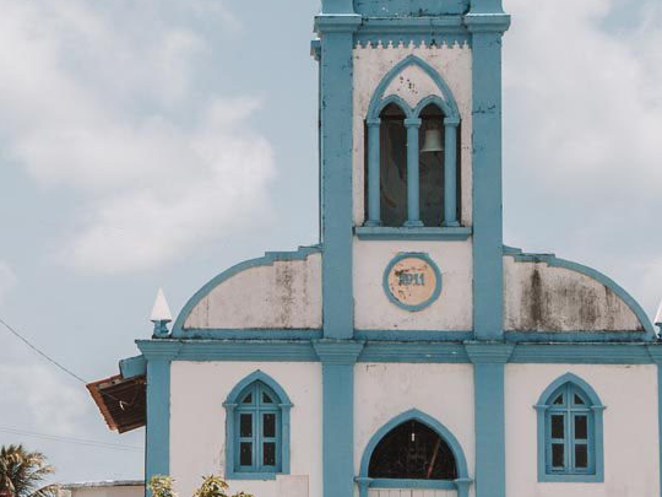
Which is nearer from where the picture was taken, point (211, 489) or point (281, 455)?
point (211, 489)

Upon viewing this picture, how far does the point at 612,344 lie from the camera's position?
26.5m

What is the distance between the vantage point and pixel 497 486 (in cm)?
2602

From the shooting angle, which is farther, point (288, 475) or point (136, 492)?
point (136, 492)

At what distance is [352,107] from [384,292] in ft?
8.87

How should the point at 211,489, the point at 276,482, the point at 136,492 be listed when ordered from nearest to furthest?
the point at 211,489, the point at 276,482, the point at 136,492

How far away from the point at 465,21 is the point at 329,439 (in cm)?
633

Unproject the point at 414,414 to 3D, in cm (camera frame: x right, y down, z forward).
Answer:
(118, 233, 2637)

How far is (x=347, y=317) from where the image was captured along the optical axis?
86.8 feet

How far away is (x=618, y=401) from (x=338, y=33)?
656cm

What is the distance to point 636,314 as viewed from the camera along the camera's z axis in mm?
26712

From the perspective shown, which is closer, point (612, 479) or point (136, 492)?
point (612, 479)

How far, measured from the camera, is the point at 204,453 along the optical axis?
25976 millimetres

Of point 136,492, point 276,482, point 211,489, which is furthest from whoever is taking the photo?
point 136,492

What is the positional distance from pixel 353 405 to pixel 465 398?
1.58 meters

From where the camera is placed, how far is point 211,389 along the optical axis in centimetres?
2618

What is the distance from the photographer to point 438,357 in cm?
2651

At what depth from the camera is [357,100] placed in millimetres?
27018

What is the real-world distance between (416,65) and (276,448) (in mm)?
5894

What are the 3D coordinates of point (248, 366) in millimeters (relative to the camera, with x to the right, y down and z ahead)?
(-1167, 1663, 26311)

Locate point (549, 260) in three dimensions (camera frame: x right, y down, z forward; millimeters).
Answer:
(3123, 177, 26966)

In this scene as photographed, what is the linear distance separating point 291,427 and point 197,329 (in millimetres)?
1919

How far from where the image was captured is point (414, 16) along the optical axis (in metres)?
27.2
